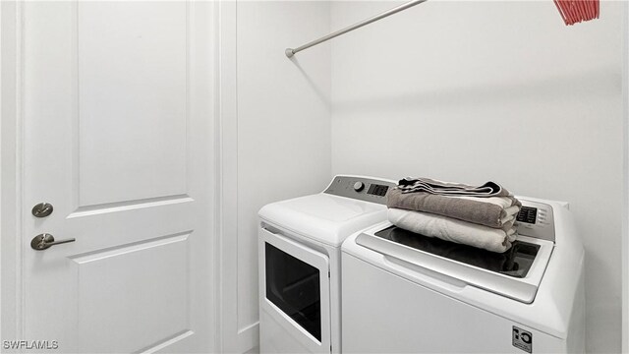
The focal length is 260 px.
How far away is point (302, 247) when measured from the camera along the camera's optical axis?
1.13 metres

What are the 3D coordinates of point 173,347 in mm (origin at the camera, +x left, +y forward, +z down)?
(727, 1360, 879)

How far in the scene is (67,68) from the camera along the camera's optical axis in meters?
1.05

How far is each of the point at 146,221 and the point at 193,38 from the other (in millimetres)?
954

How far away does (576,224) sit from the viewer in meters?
1.07

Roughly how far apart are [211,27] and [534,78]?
158 cm

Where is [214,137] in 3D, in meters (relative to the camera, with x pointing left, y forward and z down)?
(0.54, 1.43, -0.22)

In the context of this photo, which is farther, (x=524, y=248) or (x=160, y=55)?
(x=160, y=55)

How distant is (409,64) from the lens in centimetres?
155

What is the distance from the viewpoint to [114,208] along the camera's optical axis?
1188 mm

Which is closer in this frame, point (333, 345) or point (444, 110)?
point (333, 345)

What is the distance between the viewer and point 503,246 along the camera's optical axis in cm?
76

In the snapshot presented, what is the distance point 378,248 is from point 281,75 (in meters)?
1.27

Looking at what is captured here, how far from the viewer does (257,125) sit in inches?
61.8

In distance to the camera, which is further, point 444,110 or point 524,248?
point 444,110

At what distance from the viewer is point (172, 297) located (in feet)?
4.46

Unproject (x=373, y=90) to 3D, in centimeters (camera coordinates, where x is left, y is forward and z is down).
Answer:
(-39, 174, -57)

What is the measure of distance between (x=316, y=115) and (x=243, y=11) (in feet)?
2.53

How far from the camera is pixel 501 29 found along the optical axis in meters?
1.22

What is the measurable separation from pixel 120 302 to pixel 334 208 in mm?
1081

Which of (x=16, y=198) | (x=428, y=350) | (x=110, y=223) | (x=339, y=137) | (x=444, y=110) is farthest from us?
(x=339, y=137)

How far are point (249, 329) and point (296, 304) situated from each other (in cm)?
52

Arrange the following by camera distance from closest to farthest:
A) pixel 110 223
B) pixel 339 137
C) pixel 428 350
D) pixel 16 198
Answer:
pixel 428 350 → pixel 16 198 → pixel 110 223 → pixel 339 137
